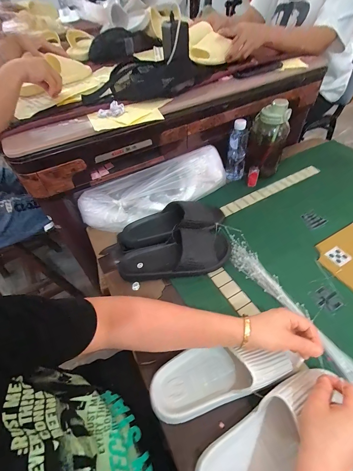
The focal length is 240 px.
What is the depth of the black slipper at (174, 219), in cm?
61.3
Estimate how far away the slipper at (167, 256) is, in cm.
54.4
